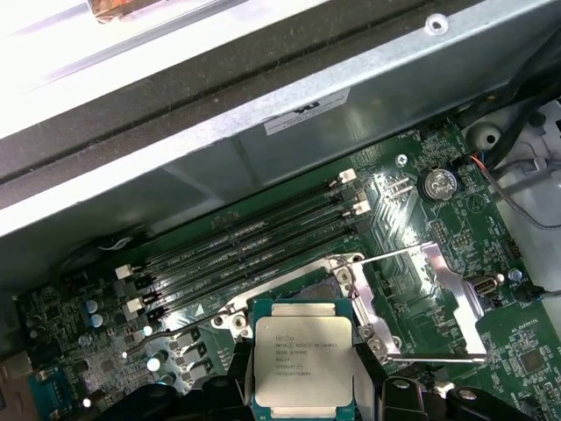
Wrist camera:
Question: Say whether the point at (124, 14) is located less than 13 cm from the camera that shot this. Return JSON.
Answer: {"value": false}

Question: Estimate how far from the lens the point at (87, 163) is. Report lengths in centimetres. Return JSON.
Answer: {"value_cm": 7.1}

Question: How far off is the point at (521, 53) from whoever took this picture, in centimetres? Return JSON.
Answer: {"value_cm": 16.2}

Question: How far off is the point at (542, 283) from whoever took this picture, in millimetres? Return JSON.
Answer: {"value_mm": 228}

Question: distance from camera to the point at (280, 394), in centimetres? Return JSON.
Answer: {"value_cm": 14.8}

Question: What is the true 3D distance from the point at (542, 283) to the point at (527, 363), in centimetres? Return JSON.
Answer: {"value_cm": 5.3}

